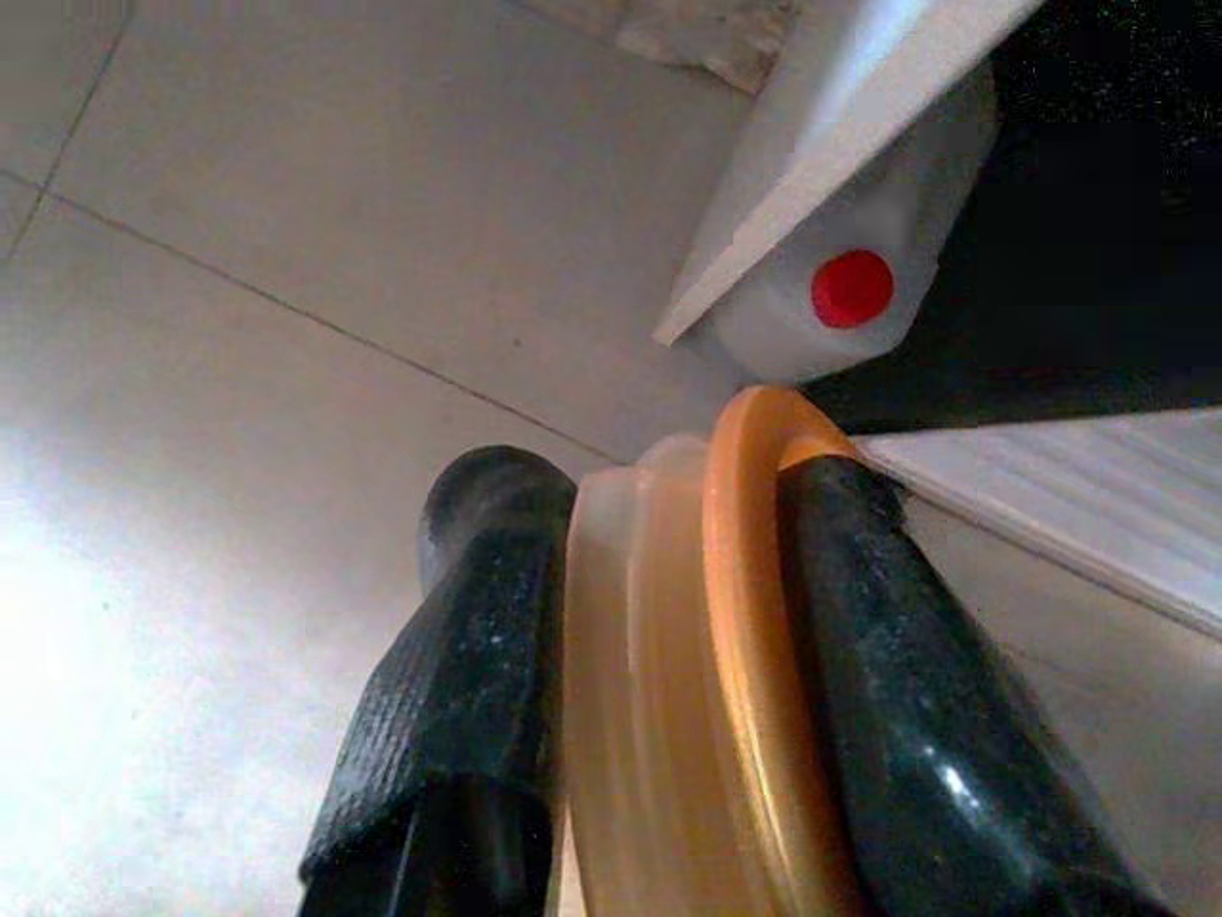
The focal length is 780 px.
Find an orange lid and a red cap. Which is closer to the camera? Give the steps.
Orange lid: pixel (736, 629), depth ≈ 6.9 cm
Red cap: pixel (852, 287), depth ≈ 44.3 cm
Compare the depths: 6.9 < 44.3
Closer: orange lid
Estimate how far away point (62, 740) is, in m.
0.618
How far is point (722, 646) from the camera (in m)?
0.069
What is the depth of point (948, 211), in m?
0.444
